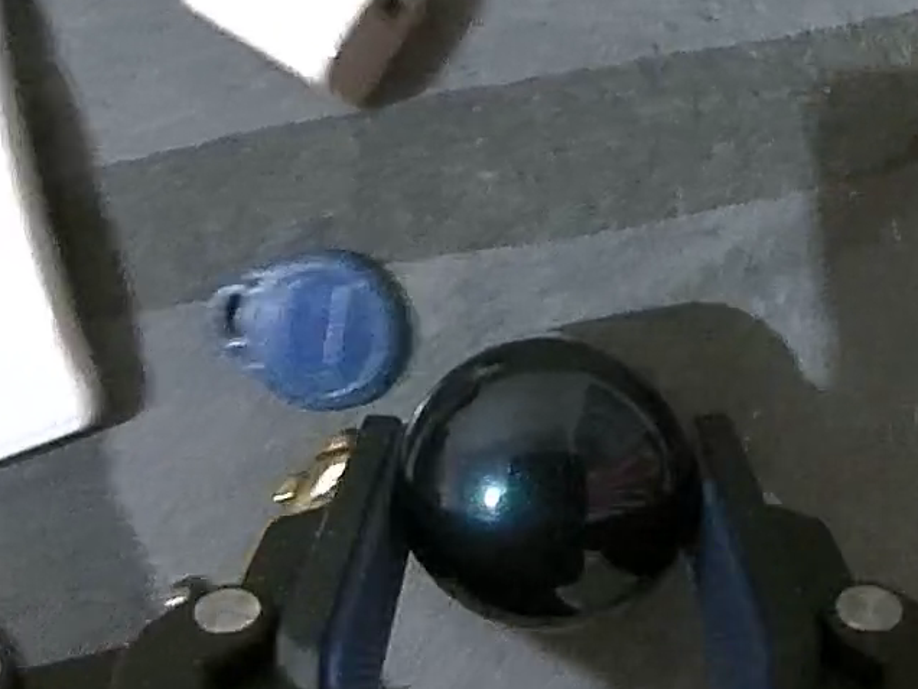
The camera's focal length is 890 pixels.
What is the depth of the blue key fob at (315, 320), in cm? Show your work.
Real size: about 2.7 cm
Endpoints: (291, 257), (349, 411)
Size in the image = sqrt((349 - 291)^2 + (411 - 257)^2) = 165 px
Distance = focal length * real size / size in the image = 890 * 2.7 / 165 = 14.6 cm
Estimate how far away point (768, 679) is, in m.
0.068
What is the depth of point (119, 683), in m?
0.062
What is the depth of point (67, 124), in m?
0.145
